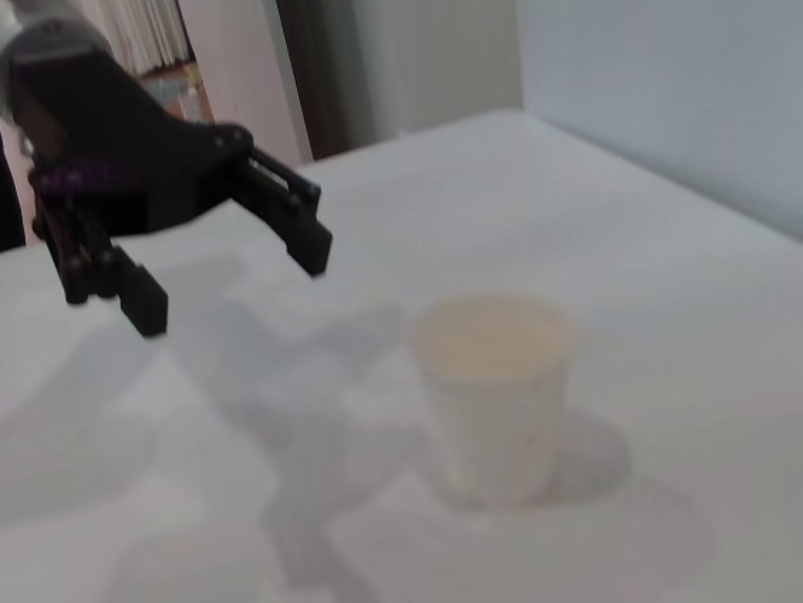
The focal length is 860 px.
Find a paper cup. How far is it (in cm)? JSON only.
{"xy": [495, 394], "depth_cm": 36.3}
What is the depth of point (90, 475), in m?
0.47
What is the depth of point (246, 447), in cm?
46.7
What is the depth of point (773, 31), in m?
0.54
